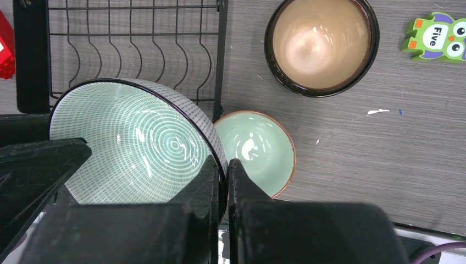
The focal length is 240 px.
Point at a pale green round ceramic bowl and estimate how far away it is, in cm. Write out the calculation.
Pixel: (254, 137)
Endpoints: (225, 116), (292, 175)
Span in pixels = sqrt((292 - 225)^2 + (175 - 116)^2) = 89 px
Actual span ≈ 11.0 cm
Depth = focal length * actual span / span in pixels = 240 * 11.0 / 89 = 29.7 cm
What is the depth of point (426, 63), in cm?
30.5
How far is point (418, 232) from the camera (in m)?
0.33
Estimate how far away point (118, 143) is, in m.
0.17
